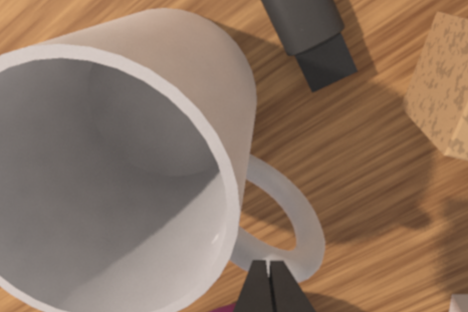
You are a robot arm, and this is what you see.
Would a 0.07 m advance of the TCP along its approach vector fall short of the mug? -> Yes.
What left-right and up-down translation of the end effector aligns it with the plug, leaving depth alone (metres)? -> right by 0.017, up by 0.056
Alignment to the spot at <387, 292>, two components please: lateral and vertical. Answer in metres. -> right by 0.070, down by 0.081
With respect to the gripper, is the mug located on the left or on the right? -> left
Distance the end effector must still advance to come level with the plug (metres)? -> 0.082
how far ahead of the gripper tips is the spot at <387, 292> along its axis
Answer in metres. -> 0.098
